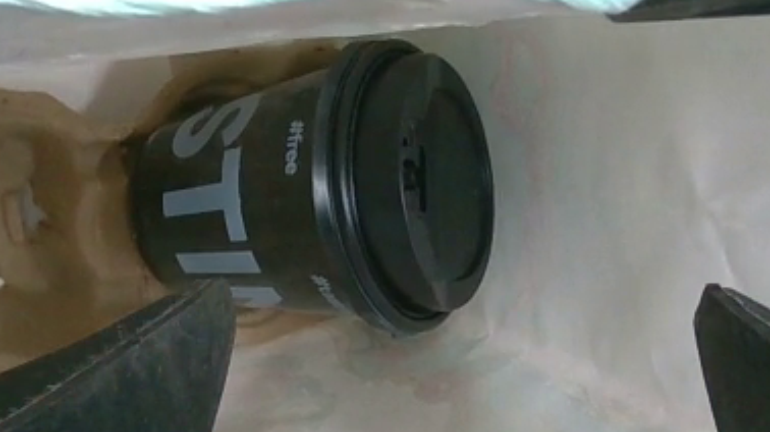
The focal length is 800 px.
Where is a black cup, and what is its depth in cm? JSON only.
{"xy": [333, 192], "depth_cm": 20.7}
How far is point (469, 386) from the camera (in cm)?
24.7
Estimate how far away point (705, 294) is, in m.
0.146
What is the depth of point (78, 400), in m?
0.092
